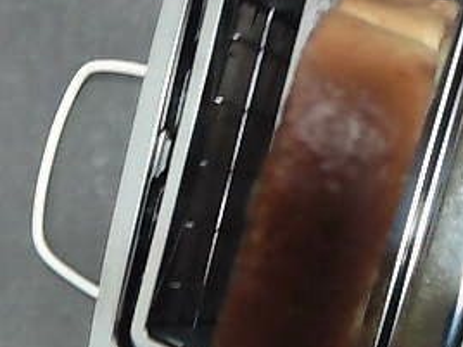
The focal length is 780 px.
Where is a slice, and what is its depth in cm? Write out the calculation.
Position in the image: (311, 233)
Endpoints: (247, 206), (384, 250)
Span in the image = √((384 - 247)² + (250 - 206)²) = 144 px
Real span ≈ 1.7 cm
Depth = focal length × real span / span in the image = 780 × 1.7 / 144 = 9.2 cm
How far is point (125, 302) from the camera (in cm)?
31.4
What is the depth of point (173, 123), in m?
0.31
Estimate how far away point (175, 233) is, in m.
0.31
